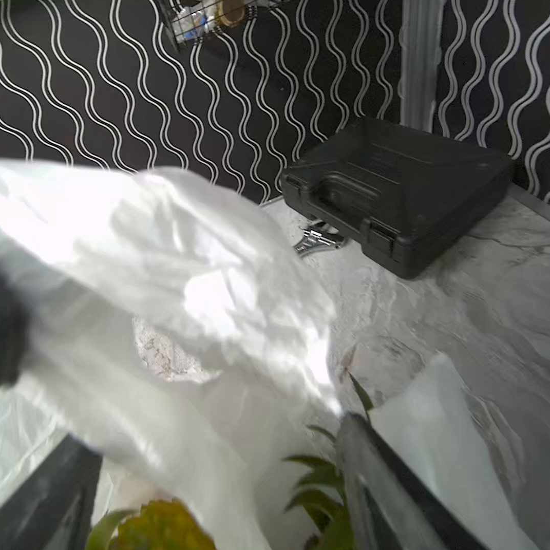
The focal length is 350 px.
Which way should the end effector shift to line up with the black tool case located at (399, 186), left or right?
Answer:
right
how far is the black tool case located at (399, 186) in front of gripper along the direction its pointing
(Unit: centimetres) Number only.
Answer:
35.3
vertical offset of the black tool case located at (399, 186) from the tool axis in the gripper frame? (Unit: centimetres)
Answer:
down 4.6
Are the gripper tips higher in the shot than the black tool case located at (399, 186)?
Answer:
no
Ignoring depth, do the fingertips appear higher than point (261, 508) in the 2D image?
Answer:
yes
